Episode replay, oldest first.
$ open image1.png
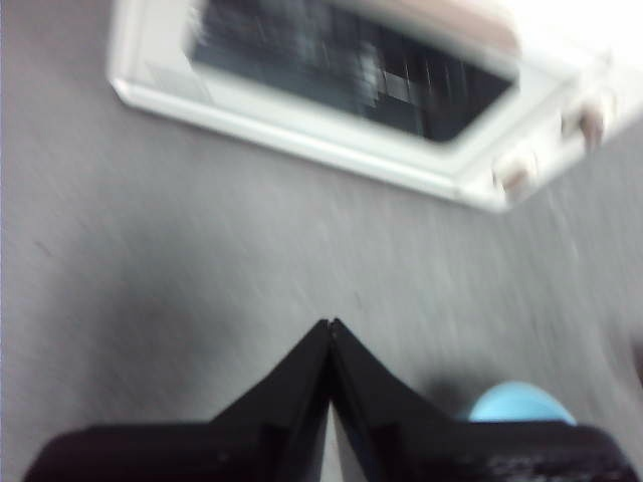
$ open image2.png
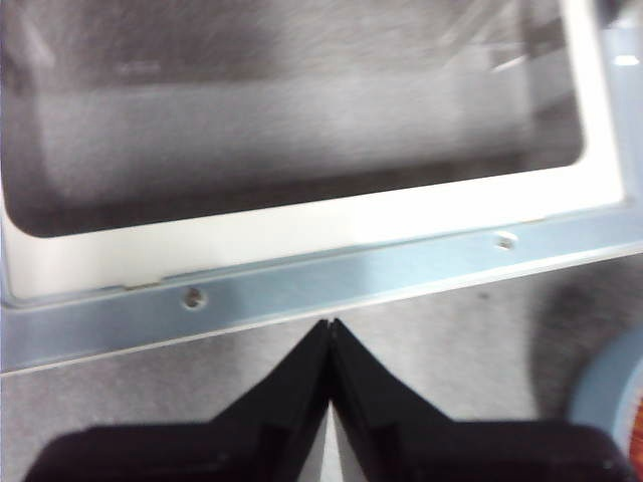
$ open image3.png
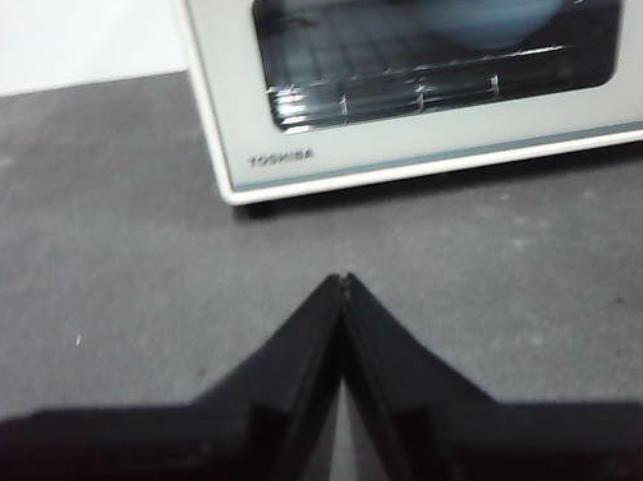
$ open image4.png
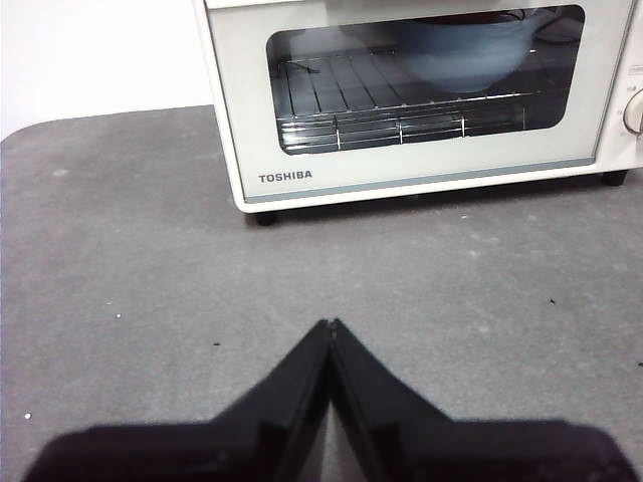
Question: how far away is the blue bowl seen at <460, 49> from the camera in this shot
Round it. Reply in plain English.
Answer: I'd say 32 centimetres.

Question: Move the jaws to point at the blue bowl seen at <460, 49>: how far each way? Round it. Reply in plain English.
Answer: That's 9 centimetres to the right and 8 centimetres up.

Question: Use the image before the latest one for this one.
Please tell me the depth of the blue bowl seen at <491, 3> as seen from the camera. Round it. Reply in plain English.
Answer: It's 34 centimetres away.

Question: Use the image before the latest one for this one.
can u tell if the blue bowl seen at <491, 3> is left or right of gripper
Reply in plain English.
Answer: From what I can see, right.

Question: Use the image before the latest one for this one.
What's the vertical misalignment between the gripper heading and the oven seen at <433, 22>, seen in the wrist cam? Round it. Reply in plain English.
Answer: Approximately 4 centimetres up.

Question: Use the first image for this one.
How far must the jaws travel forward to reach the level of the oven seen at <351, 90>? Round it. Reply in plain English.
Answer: The oven seen at <351, 90>: 24 centimetres.

